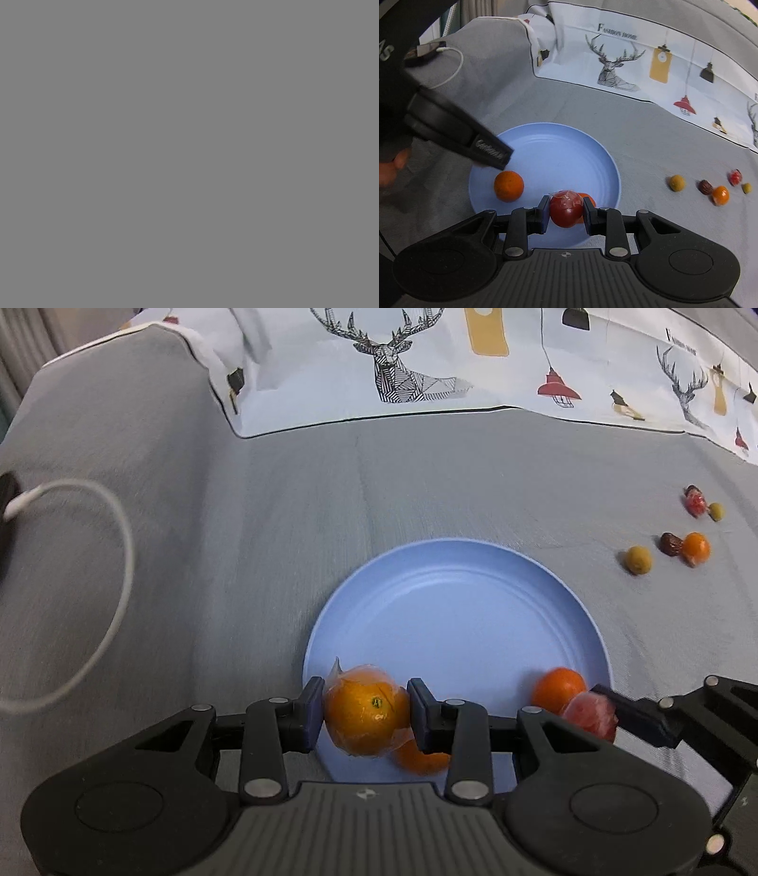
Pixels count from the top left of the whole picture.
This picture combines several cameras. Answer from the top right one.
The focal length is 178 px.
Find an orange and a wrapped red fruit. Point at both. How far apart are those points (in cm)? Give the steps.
Orange: at (509, 186), depth ≈ 20.1 cm
Wrapped red fruit: at (566, 208), depth ≈ 12.0 cm
Offset in the image plane ≈ 6.9 cm
Depth offset = 20.1 - 12.0 = 8.1 cm
Distance = sqrt(offset in the image plane^2 + depth offset^2) = sqrt(6.9^2 + 8.1^2) = 10.6 cm
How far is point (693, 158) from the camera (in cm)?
30.4
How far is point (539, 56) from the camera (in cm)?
44.3
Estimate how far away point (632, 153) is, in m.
0.299
